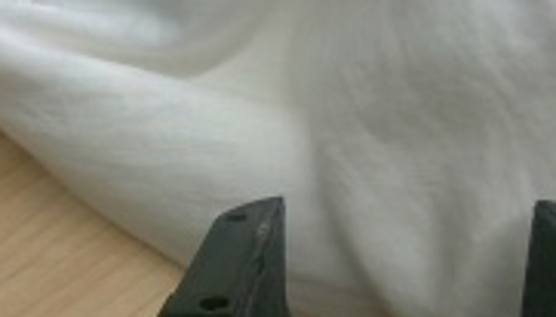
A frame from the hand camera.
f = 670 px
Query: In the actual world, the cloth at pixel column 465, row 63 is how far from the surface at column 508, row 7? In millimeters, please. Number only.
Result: 16
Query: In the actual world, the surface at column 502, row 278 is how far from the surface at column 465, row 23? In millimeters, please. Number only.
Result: 42
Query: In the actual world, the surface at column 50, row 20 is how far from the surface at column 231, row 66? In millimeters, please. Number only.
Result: 38
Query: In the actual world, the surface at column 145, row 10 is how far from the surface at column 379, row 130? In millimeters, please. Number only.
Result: 59
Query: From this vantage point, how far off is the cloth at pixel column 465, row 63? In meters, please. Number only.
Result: 0.114
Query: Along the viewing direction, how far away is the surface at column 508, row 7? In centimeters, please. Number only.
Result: 9.9
